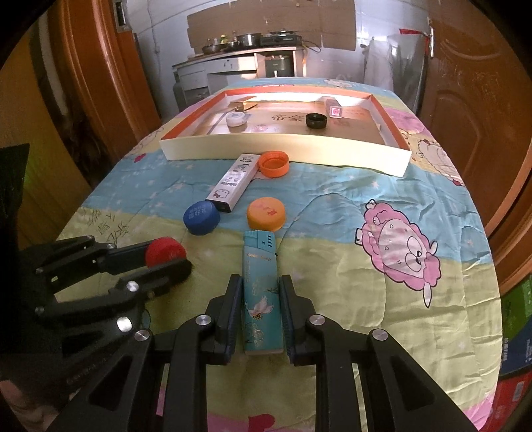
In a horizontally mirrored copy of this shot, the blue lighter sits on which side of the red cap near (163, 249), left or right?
left
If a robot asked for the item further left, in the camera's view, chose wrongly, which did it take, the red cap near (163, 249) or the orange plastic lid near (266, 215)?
the orange plastic lid
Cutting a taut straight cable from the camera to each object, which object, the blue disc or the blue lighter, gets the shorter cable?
the blue lighter
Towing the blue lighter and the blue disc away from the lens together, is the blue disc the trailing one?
no
